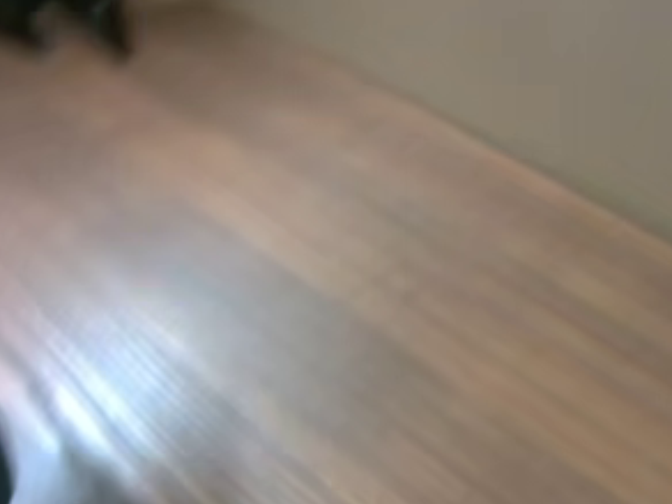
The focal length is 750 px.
sensor-to-spot at pixel (178,14) distance - 118 cm.
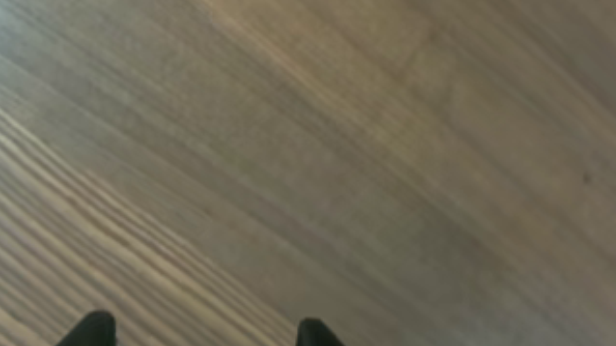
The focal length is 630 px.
sensor-to-spot at pixel (163,223) distance - 36 cm.
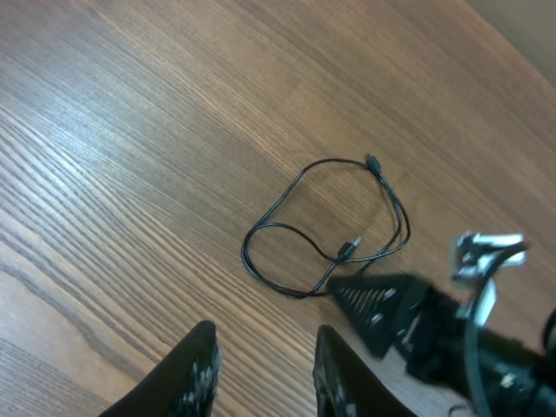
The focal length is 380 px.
sensor-to-spot at pixel (257,287) distance - 38 cm.
